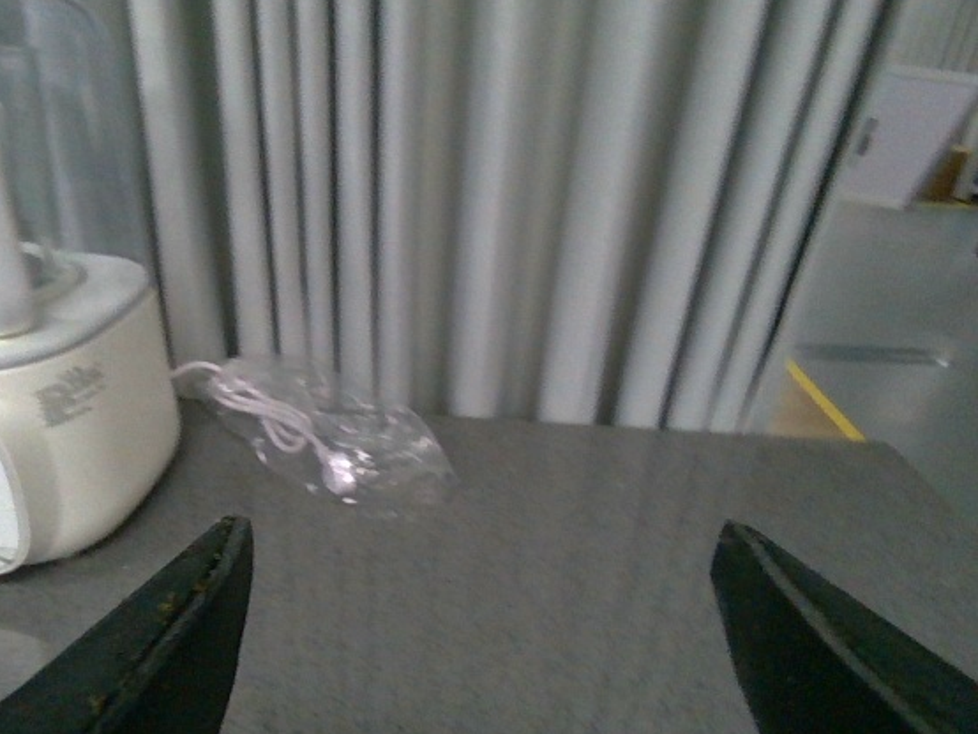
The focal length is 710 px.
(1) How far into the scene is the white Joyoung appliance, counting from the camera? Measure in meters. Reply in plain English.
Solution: Measured from the camera, the white Joyoung appliance is 0.408 meters away.
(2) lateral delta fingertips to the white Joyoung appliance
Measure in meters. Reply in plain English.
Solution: The TCP must translate sideways to align with the white Joyoung appliance, by 0.243 meters to the left.
